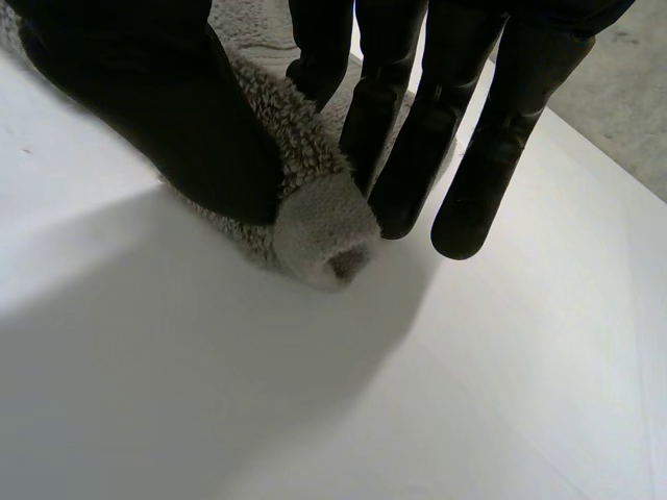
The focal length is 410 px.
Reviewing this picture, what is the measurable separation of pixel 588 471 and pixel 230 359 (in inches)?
5.97

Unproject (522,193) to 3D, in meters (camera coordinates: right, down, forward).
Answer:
(0.141, -0.039, 0.299)

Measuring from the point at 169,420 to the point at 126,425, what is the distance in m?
0.010

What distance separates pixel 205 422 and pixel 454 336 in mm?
103

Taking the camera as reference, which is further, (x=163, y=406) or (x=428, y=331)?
(x=428, y=331)

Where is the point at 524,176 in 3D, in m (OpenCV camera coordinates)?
(0.156, -0.056, 0.327)

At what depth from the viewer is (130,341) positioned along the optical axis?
0.368 feet

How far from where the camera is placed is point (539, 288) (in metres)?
0.215

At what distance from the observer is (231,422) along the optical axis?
114 mm

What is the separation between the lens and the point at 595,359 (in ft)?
0.671

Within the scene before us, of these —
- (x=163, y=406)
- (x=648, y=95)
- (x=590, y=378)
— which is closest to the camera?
(x=163, y=406)

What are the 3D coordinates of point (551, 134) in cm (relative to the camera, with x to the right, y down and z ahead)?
(25.4, -12.8, 46.6)

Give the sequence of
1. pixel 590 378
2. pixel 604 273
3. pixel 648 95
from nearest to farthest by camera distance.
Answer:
pixel 590 378 < pixel 604 273 < pixel 648 95

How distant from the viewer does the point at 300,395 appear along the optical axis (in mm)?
126

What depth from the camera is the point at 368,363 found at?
144 millimetres

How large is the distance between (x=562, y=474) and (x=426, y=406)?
0.216ft

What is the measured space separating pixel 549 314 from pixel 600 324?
0.043m

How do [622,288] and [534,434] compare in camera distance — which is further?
[622,288]

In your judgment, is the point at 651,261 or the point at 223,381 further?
the point at 651,261

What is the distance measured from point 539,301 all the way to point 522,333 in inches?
1.15

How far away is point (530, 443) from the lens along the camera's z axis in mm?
158

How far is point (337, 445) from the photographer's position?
0.123 meters

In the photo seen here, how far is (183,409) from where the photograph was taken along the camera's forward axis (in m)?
0.110
